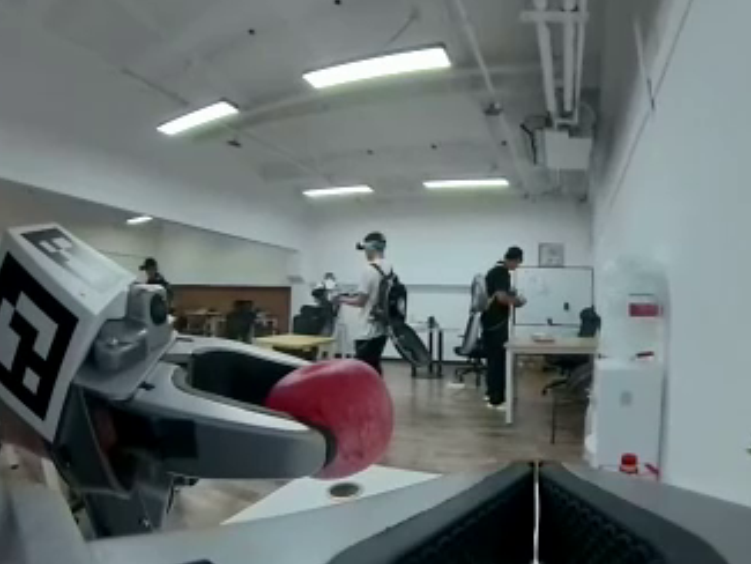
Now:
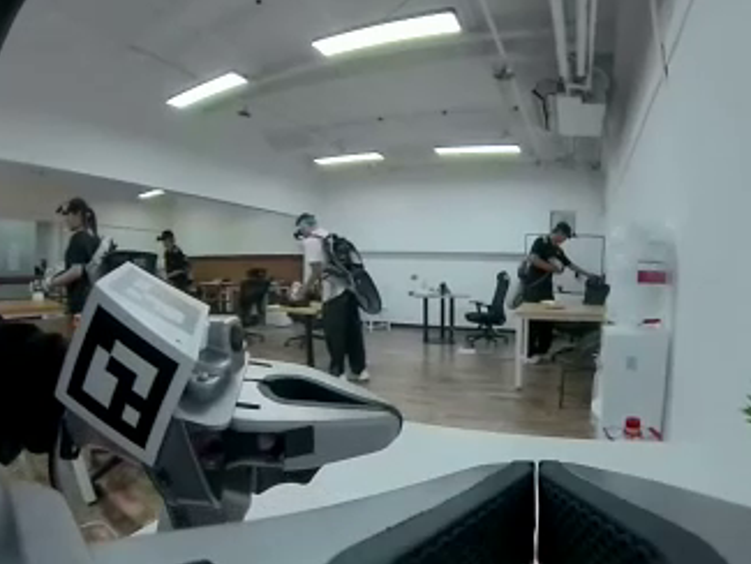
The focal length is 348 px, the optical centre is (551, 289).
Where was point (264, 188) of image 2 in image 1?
[252, 218]
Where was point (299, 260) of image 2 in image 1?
[286, 291]
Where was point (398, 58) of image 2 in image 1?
[388, 92]
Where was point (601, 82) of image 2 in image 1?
[588, 116]
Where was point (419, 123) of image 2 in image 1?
[408, 156]
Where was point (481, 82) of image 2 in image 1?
[470, 116]
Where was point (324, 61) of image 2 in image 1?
[315, 93]
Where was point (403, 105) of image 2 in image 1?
[392, 138]
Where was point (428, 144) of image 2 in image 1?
[417, 177]
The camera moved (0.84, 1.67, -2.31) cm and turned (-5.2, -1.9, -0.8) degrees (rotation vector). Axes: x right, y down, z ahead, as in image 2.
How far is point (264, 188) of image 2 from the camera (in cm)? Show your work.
Match in image 1: (252, 218)
Lens distortion: too large to triangulate
Estimated depth ≈ 423.9 cm
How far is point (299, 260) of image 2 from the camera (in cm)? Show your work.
Match in image 1: (286, 291)
Lens distortion: too large to triangulate
Estimated depth ≈ 475.5 cm
